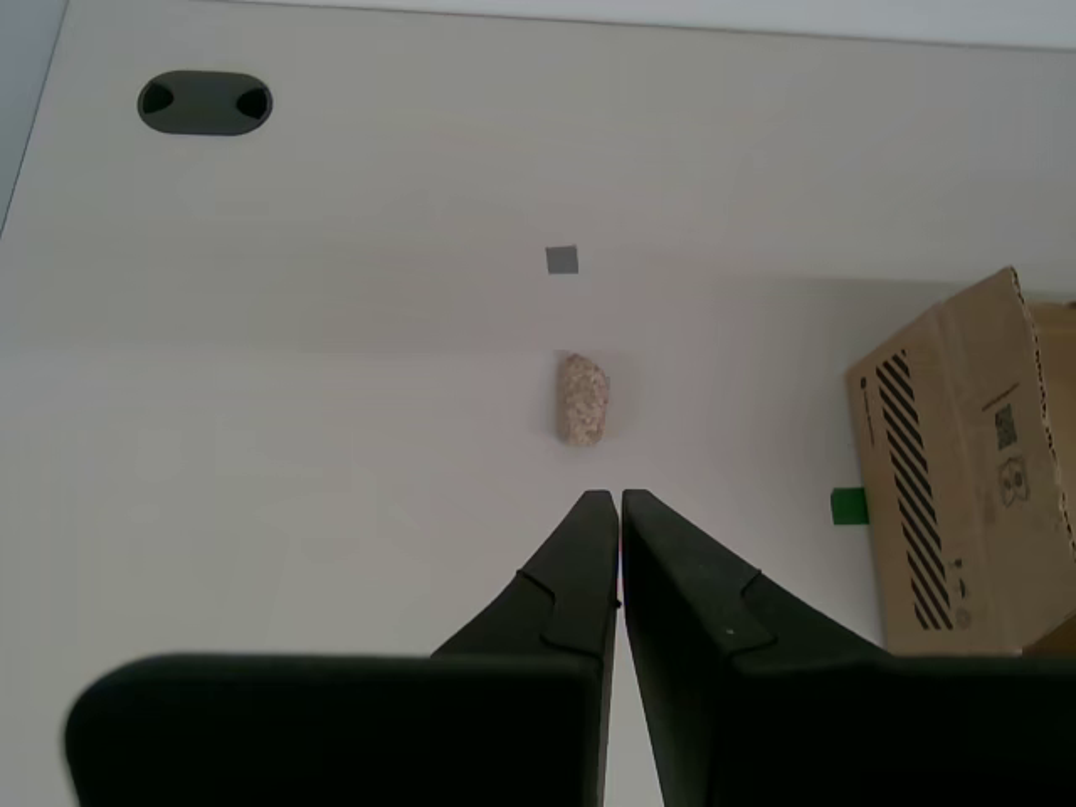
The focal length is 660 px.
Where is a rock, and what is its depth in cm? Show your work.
Location: (580, 400)
Edge pixels: (582, 355), (582, 446)
Span in pixels = 446 - 355 = 91 px
Physical span: about 6.1 cm
Depth = focal length * physical span / span in pixels = 660 * 6.1 / 91 = 44.2 cm
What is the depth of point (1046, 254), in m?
0.51
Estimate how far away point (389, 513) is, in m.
0.42
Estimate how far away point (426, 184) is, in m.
0.49
